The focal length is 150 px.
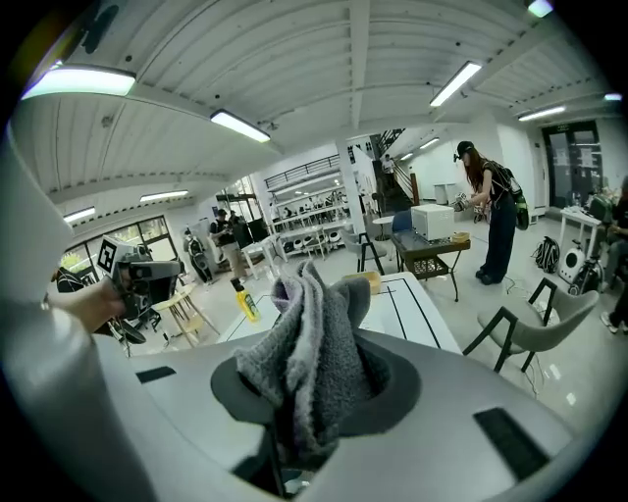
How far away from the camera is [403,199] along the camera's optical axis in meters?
2.94

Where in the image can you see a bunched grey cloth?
(308, 363)

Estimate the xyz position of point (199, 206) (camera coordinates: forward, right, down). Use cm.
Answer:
(465.0, -444.1, -181.5)

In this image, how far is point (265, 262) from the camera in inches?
168.95

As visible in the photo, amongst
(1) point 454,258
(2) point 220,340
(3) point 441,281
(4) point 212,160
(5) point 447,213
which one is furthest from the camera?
(4) point 212,160

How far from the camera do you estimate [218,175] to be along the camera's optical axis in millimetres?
3677

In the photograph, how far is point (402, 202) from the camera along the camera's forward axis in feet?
9.71

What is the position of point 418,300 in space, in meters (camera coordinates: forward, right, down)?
(0.452, 0.362, 0.165)

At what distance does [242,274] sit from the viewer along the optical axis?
3.43 meters

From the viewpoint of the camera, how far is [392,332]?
0.38 m

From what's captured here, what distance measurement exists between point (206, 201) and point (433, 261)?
7062 mm

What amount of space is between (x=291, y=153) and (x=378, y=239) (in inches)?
128.61

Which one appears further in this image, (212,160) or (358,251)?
(212,160)

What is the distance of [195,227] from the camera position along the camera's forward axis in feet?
13.81

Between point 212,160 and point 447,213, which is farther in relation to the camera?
point 212,160

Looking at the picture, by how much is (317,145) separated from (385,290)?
4026 mm

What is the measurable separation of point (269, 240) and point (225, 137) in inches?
89.69

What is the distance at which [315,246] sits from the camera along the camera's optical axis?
11.771 feet
